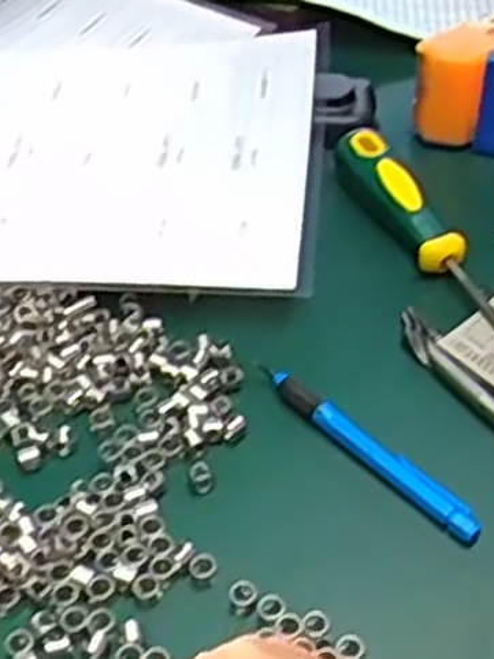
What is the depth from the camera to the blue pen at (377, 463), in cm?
44.8
